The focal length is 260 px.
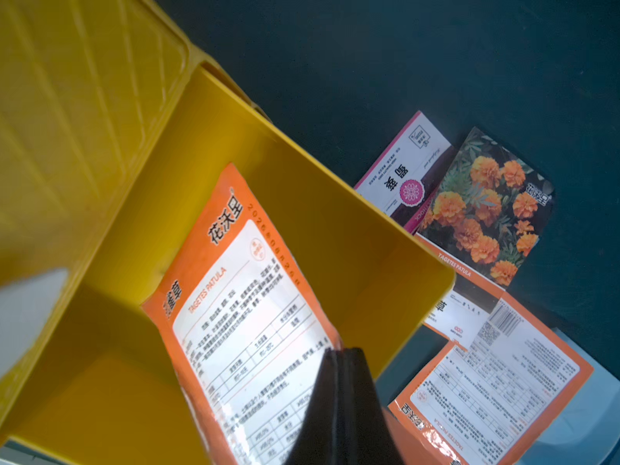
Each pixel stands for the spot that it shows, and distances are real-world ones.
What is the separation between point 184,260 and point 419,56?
0.814 feet

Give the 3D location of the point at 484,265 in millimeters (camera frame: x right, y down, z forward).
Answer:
(177, 31, 250)

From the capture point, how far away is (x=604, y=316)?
262 mm

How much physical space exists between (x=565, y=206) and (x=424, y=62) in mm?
198

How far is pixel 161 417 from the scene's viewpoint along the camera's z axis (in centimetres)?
17.8

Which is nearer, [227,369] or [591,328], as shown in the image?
[227,369]

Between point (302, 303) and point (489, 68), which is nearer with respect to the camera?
point (302, 303)

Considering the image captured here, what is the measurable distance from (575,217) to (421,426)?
0.850ft

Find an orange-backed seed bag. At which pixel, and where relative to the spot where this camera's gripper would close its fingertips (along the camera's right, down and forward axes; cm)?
[242,301], offset (-4.6, -1.6, 3.6)

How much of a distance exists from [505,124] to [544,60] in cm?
6.4

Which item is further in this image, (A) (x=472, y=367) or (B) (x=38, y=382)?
(A) (x=472, y=367)

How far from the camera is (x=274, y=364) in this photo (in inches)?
4.70

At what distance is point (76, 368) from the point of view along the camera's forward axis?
0.557ft

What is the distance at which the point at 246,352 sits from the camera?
0.128 m

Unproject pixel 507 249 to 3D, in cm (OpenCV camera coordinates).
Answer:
(20.0, 1.6, 24.7)

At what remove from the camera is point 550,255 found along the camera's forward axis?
252 millimetres

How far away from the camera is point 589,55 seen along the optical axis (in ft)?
0.712

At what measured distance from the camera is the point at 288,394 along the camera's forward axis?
0.115m

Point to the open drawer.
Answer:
(322, 224)
